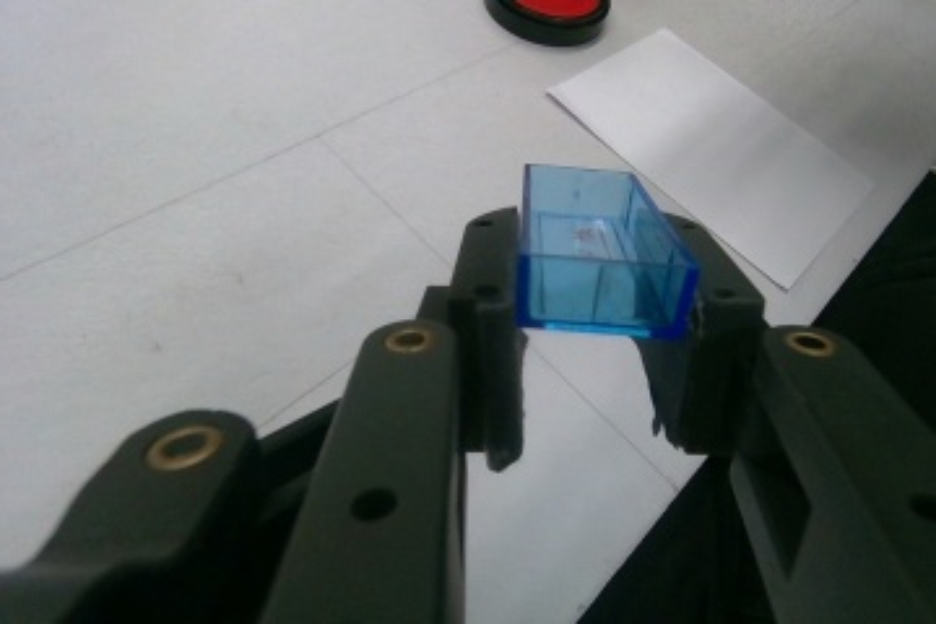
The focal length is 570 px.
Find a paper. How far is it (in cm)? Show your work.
Position in the image: (757, 178)
Endpoints: (612, 58), (831, 238)
Size in the image = √((831 − 612)² + (238 − 58)²) = 283 px
Actual size ≈ 14.6 cm
Distance = focal length × actual size ÷ size in the image = 570 × 14.6 ÷ 283 = 29.4 cm
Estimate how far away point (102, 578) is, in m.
0.044
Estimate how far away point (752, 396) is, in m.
0.086
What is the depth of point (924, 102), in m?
0.346
